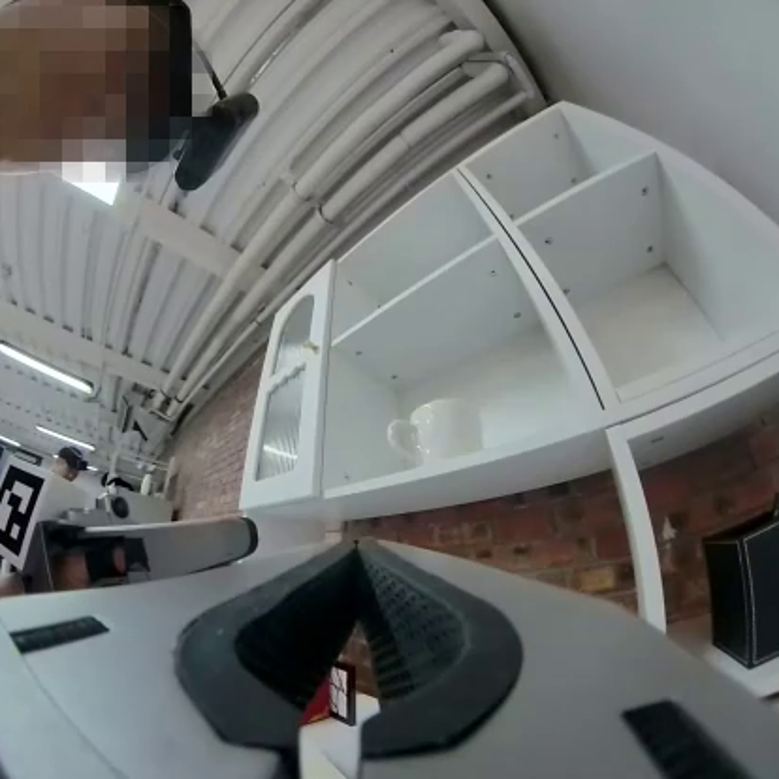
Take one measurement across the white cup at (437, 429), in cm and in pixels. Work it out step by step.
Actual size ~ 12.5 cm
Opposite edges: (388, 442), (478, 419)
Size in the image = sqrt((478 - 388)**2 + (442 - 419)**2) = 93 px
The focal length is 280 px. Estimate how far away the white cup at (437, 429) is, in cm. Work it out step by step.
Depth = focal length * actual size / size in the image = 280 * 12.5 / 93 = 37.6 cm
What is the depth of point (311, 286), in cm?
78.9
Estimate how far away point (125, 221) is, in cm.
122.4
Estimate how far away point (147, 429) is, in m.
2.964
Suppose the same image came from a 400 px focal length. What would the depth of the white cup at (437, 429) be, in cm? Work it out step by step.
Depth = focal length * actual size / size in the image = 400 * 12.5 / 93 = 53.8 cm
